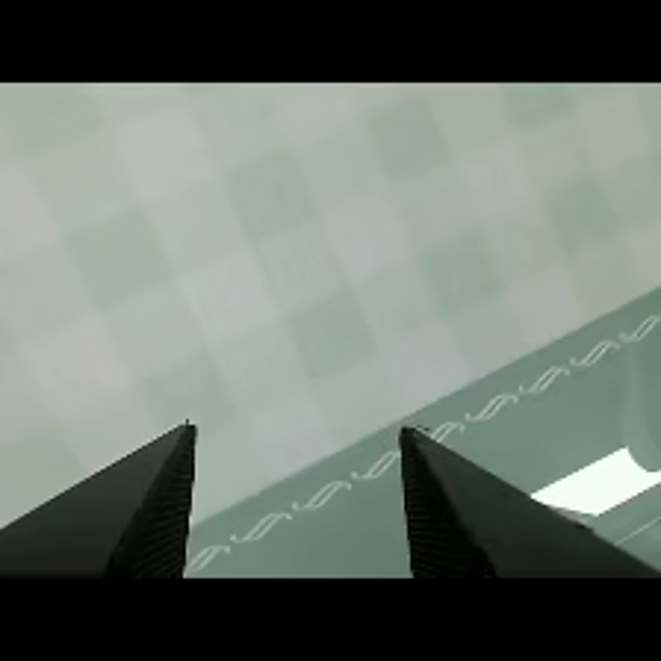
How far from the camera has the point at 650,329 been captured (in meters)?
0.407

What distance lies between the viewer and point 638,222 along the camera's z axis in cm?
40.1

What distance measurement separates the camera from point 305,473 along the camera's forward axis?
14.23 inches

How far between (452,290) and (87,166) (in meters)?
0.191

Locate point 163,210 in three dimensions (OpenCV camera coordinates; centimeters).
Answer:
(-6.8, -6.1, 33.2)

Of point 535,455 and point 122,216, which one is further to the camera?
point 535,455

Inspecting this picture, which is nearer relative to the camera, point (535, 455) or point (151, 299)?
point (151, 299)

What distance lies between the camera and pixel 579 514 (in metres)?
0.407

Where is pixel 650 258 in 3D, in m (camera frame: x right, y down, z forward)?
(0.195, -0.048, 0.404)

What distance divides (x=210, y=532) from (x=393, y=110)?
0.232 meters

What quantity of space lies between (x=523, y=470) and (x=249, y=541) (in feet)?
0.511

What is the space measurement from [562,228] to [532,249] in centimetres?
2.2

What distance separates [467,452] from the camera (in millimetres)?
383

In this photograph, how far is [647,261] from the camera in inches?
15.89

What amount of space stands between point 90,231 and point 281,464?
0.146m

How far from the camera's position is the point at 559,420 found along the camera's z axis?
395 millimetres

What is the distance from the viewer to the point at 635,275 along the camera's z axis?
15.83 inches

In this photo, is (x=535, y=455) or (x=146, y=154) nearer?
(x=146, y=154)

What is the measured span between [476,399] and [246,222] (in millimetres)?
155

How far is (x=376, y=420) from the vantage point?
1.208 ft

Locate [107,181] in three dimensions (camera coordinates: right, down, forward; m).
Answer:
(-0.092, -0.074, 0.325)
